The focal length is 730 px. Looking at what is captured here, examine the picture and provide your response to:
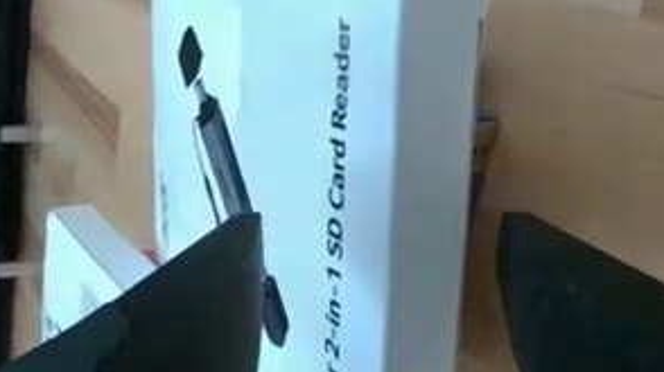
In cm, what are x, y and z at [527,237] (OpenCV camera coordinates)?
(2.6, 0.7, 9.8)

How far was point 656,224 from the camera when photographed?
0.103 metres

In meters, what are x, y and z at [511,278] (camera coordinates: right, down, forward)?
(0.024, 0.012, 0.101)

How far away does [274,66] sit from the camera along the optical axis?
123 millimetres

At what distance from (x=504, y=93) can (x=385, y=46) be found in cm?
3.2

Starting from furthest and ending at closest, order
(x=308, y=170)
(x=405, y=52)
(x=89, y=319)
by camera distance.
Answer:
(x=308, y=170) → (x=405, y=52) → (x=89, y=319)

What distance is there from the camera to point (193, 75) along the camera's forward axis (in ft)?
0.493

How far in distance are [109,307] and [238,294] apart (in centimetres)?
1.6

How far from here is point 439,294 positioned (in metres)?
0.105

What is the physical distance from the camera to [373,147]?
102 mm

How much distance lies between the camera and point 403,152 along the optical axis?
99 millimetres

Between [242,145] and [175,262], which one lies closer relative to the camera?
[175,262]

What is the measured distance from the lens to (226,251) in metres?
0.089

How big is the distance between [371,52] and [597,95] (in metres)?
0.035

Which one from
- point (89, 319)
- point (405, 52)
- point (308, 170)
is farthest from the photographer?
point (308, 170)

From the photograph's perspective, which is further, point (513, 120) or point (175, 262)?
point (513, 120)

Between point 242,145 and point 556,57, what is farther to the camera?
point 242,145

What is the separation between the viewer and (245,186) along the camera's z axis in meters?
0.135

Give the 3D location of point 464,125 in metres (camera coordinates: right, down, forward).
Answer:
(0.018, -0.008, 0.100)

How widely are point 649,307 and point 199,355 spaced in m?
0.045

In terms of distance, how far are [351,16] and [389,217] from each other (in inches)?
1.14

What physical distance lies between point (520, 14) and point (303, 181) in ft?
0.145

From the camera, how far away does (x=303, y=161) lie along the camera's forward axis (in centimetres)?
11.7
